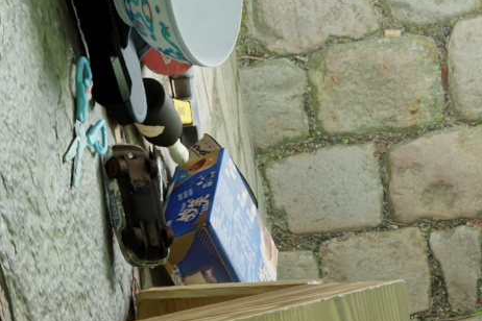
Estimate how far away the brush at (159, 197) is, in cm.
107.0
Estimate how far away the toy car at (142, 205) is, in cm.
83.0
